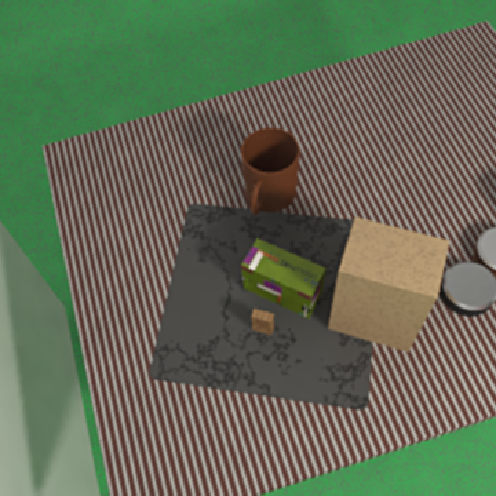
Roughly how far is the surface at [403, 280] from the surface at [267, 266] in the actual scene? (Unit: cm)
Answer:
22.7
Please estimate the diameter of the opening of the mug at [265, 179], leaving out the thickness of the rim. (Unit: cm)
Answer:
9.1
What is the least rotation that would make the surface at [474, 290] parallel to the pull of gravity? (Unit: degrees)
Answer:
90
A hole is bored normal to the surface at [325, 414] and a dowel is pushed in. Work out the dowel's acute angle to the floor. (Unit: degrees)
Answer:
90
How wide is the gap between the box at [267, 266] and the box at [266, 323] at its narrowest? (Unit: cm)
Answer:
3.9
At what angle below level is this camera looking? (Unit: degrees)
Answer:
61
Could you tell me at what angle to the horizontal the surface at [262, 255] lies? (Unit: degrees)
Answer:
0
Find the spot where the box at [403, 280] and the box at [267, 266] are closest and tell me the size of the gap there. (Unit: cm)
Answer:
2.5
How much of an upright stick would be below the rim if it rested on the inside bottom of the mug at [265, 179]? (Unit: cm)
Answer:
11.6
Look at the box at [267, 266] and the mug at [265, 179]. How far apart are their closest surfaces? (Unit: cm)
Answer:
6.8
